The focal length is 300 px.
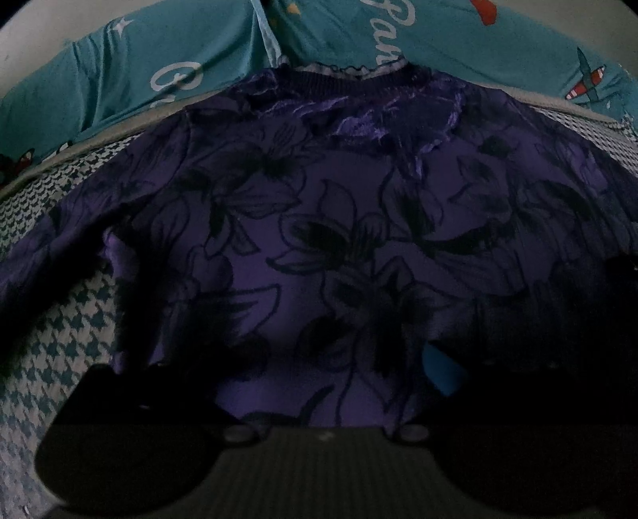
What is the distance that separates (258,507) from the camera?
0.128ft

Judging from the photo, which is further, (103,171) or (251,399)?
(103,171)

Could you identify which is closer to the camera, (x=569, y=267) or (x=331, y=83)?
(x=569, y=267)

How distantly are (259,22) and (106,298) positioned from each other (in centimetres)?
34.4

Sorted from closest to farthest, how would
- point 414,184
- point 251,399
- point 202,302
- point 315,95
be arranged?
point 251,399
point 202,302
point 414,184
point 315,95

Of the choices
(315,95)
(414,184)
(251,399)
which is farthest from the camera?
(315,95)

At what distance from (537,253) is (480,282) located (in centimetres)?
6.3

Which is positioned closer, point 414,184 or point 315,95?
point 414,184

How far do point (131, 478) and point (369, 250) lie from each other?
162 mm

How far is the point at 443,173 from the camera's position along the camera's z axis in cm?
21.6

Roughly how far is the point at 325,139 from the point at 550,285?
20.6 centimetres

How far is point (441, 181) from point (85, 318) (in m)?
0.286

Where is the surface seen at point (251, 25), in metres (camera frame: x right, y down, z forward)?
(-0.091, -0.305, 0.260)

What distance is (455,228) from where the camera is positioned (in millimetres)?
188

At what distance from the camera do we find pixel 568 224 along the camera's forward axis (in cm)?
19.0

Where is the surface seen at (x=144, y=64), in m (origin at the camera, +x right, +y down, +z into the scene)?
(-0.239, -0.276, 0.262)

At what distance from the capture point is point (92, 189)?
21.2 centimetres

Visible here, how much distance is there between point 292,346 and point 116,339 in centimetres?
10.1

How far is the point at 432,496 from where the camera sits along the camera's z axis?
4.0 centimetres

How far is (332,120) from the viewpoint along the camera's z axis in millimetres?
239

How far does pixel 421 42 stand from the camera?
302mm

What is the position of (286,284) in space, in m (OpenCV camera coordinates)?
(-0.022, 0.005, 0.164)

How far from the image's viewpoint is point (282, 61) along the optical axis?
0.281m
